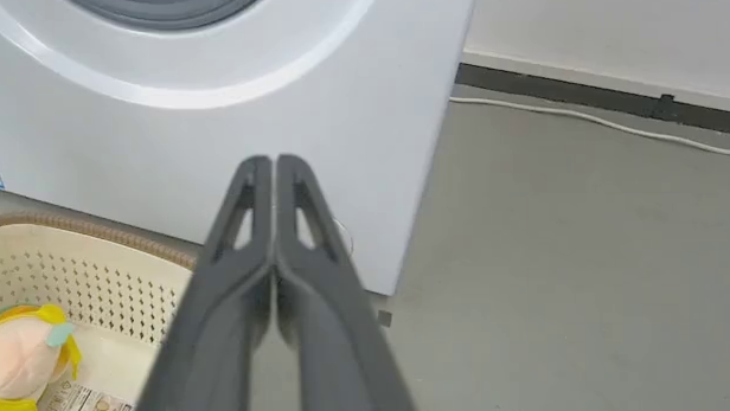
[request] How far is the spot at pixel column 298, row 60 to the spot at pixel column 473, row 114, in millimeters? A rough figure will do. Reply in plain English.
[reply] Straight-line distance, the spot at pixel column 298, row 60 to the spot at pixel column 473, row 114: 596 mm.
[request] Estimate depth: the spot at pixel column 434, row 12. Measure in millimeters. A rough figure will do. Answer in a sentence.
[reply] The distance between the lens and the spot at pixel column 434, row 12 is 457 mm.
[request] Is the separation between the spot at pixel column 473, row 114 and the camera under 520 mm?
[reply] No.
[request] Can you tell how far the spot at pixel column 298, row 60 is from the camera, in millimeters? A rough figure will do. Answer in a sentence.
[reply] From where the picture was taken, the spot at pixel column 298, row 60 is about 521 mm away.
